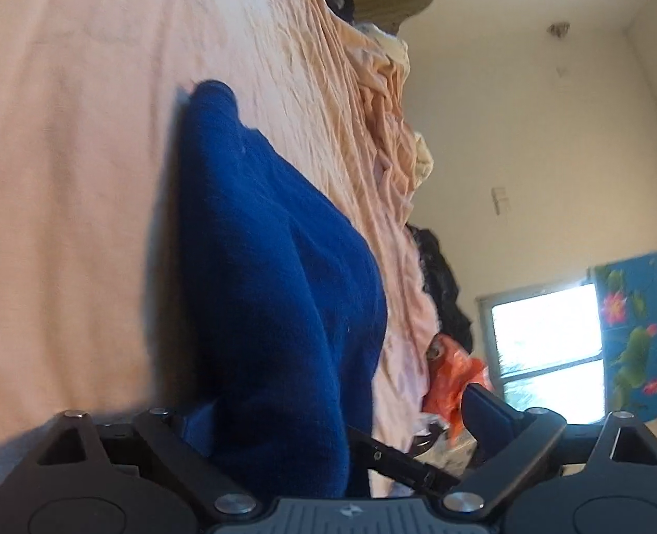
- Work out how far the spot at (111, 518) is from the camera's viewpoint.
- The spot at (111, 518) sits 48 millimetres from the camera.
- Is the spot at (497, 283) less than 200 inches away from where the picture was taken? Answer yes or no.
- yes
